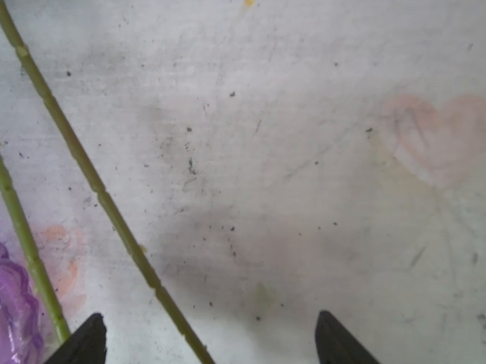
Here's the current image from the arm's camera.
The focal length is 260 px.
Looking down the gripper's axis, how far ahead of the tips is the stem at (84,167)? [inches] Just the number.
2.2
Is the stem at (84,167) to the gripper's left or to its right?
left
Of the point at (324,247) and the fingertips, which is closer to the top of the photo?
the point at (324,247)
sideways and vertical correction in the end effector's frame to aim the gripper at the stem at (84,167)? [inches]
left: 2.5 / up: 1.2
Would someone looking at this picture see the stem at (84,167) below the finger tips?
no
